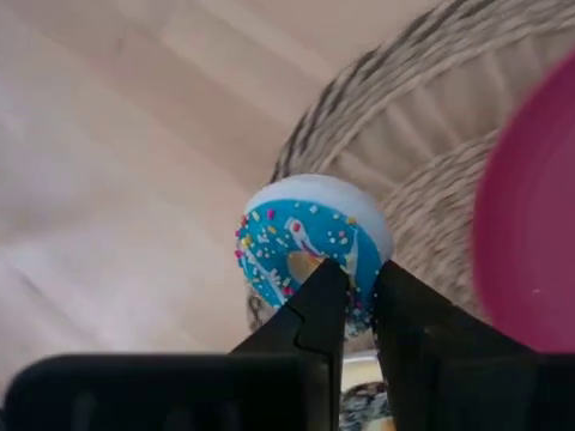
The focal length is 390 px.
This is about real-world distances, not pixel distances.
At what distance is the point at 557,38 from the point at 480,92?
0.036 meters

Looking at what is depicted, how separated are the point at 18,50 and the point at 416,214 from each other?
0.335 metres

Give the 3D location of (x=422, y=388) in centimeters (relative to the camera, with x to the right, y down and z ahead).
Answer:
(2.3, 3.0, 6.5)

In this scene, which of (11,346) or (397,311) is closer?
(397,311)

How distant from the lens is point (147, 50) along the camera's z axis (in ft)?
0.867

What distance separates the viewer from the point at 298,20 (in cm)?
21.0

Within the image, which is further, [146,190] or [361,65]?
[146,190]

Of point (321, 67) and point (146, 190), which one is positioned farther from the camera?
point (146, 190)

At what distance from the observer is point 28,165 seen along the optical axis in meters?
0.359

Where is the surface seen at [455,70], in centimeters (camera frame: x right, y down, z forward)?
(8.0, -6.9, 17.6)

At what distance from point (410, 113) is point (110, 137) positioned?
0.735ft

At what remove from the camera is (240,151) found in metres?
0.251

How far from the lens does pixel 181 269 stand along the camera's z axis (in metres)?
0.304

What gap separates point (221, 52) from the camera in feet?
0.781

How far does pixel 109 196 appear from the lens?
32.0 centimetres

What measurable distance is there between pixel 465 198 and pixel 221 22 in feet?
0.568

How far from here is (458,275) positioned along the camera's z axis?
199 mm

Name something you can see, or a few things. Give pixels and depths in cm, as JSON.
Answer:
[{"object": "small blue-iced donut", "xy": [306, 241], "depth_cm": 10.3}]
